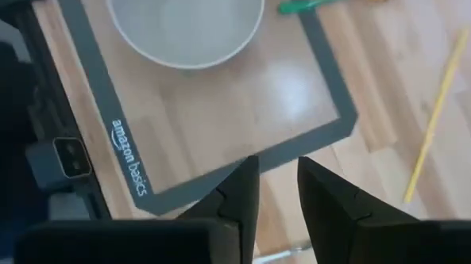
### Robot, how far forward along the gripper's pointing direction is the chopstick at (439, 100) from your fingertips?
Around 25.0 centimetres forward.

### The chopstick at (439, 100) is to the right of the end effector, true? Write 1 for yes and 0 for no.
1

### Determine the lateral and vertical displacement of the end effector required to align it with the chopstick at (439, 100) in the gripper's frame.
Move 24.8 centimetres right and 4.0 centimetres down.

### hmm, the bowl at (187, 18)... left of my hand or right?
Looks like left.

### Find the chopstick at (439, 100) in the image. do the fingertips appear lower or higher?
The fingertips are lower in the image.

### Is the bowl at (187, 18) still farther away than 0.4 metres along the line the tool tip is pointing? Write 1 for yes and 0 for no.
0

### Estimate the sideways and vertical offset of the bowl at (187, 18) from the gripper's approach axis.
Go 9.7 centimetres left and 6.6 centimetres up.

